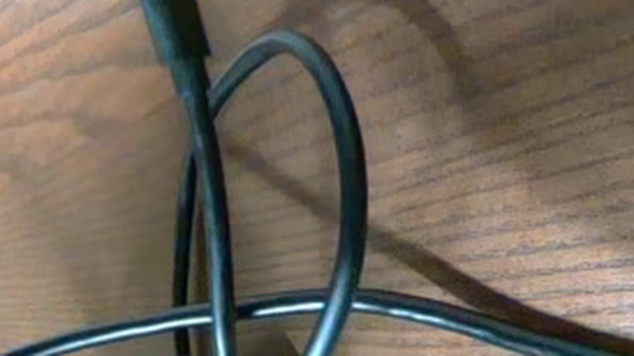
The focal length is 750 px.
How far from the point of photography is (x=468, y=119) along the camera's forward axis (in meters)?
0.130

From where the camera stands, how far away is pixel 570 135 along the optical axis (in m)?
0.114

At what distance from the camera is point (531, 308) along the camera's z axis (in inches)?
4.86

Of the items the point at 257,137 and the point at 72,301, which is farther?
the point at 72,301

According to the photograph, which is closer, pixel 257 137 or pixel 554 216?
pixel 554 216

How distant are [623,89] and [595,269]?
0.028m

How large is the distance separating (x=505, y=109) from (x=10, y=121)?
261 mm

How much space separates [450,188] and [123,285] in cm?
15.2

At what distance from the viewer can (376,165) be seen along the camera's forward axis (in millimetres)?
150

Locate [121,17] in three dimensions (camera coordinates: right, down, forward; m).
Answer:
(-0.059, -0.049, 0.235)

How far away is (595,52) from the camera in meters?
0.110

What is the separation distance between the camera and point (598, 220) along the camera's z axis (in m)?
0.112

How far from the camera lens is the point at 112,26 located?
0.793 ft

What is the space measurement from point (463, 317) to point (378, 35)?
57 millimetres

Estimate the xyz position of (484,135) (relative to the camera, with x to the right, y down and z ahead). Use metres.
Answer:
(0.029, -0.007, 0.128)

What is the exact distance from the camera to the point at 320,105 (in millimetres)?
163

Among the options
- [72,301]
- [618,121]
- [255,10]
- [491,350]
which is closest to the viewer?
[618,121]

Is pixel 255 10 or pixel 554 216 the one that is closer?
pixel 554 216

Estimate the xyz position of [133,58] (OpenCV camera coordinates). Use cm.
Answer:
(-5.4, -3.6, 23.2)

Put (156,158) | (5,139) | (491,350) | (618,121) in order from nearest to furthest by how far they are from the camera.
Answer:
(618,121) → (491,350) → (156,158) → (5,139)

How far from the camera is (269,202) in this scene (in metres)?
0.182

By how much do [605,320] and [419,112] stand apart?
0.051 m

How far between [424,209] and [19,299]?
0.259 meters
